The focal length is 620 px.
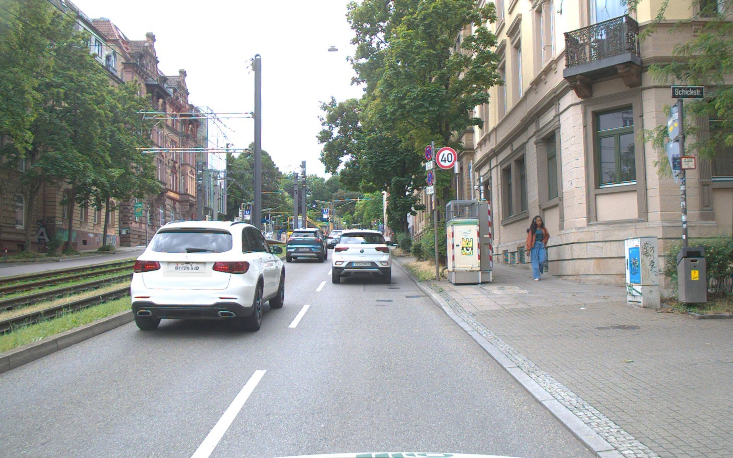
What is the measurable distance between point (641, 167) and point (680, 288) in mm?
4818

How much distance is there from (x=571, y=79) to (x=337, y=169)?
25152 millimetres

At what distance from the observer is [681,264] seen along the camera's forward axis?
10337mm

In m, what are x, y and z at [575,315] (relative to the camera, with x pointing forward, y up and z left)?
(10.59, -1.48, -3.50)

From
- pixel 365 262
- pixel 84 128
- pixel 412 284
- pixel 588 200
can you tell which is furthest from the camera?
pixel 84 128

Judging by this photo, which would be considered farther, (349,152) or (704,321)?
(349,152)

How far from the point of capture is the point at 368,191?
4451 cm

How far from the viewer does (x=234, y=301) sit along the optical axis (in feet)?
27.0

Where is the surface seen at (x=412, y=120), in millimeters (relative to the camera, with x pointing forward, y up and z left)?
(19482, 3165, -1261)

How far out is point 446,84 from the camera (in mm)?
17708

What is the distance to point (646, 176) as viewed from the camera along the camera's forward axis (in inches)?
569

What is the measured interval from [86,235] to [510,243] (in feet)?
135

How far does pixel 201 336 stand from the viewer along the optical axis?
29.9ft

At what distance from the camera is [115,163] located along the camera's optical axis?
42.0m

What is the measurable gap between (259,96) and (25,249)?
943 inches

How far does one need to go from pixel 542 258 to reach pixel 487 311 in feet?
17.7

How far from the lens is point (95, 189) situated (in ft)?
142

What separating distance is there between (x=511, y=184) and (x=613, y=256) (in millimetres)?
9435

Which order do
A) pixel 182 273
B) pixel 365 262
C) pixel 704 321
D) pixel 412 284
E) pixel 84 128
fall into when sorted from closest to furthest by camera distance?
pixel 182 273, pixel 704 321, pixel 365 262, pixel 412 284, pixel 84 128

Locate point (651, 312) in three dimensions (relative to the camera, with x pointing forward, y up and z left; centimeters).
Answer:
(1040, -139, -471)

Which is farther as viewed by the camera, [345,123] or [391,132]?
[345,123]

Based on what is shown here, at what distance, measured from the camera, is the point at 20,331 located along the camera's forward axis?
31.0 ft

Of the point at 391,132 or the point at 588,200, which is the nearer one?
the point at 588,200
